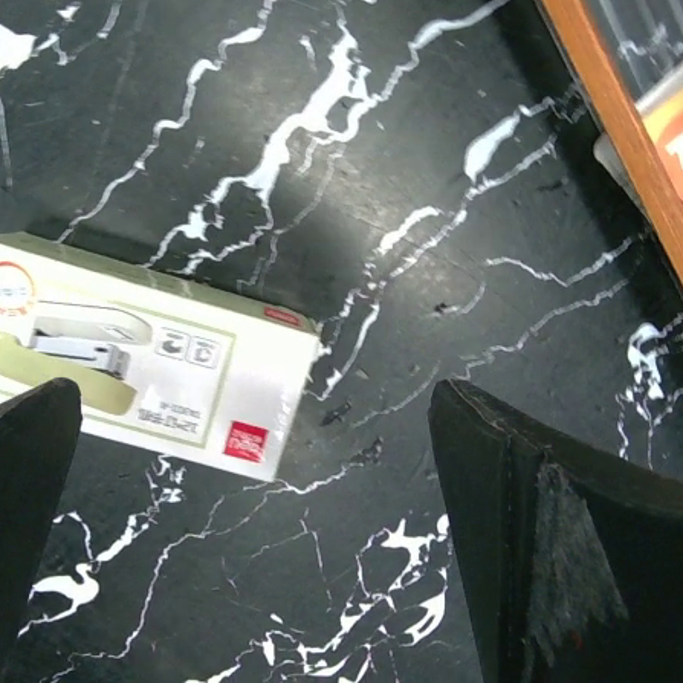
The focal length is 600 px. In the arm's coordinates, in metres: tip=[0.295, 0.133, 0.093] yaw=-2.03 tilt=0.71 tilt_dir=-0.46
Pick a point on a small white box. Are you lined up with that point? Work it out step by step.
Small white box: at (188, 370)
Going straight down, the gripper lands at: (256, 351)
Offset right in the picture ≈ -0.022 m
Offset up in the picture ≈ -0.007 m
Picture right, in the arm's axes = (cos(yaw), sin(yaw)) = (cos(-2.03), sin(-2.03)) = (-0.443, -0.896)
Picture up, in the arm's axes = (-sin(yaw), cos(yaw)) = (0.896, -0.443)
Move = offset right × picture right + offset up × picture up = -0.022 × (-0.443, -0.896) + (-0.007) × (0.896, -0.443) = (0.003, 0.023) m
Goal = tip + move = (0.295, 0.133) + (0.003, 0.023) = (0.298, 0.156) m
Length of the move = √(0.003² + 0.023²) = 0.023 m
Lined up (within 0.02 m)? 0.023 ≥ 0.02, so no
